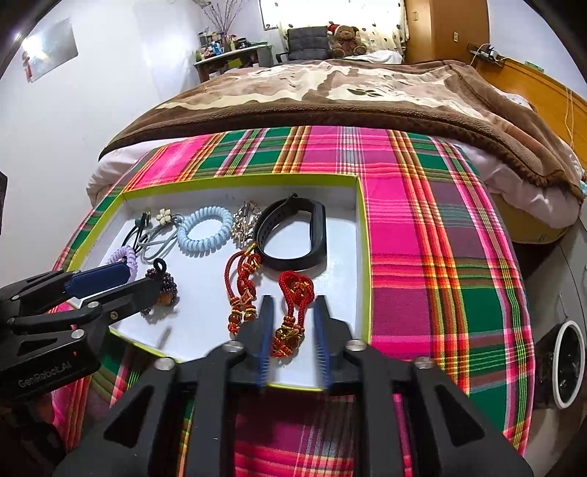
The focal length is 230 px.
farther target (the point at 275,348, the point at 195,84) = point at 195,84
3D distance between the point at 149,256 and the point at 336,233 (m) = 0.173
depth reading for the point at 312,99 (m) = 0.546
